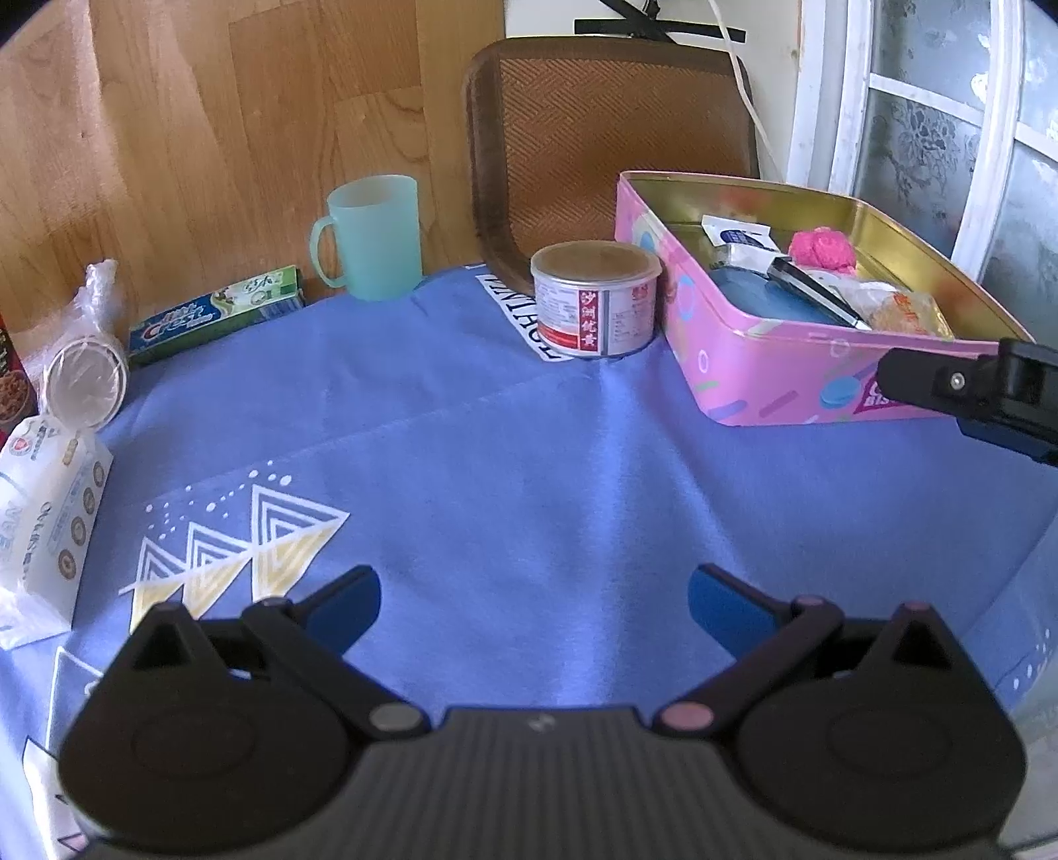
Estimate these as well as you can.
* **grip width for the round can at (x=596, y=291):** 8 centimeters
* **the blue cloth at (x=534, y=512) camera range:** 23 centimeters
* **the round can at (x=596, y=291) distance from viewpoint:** 28 centimeters
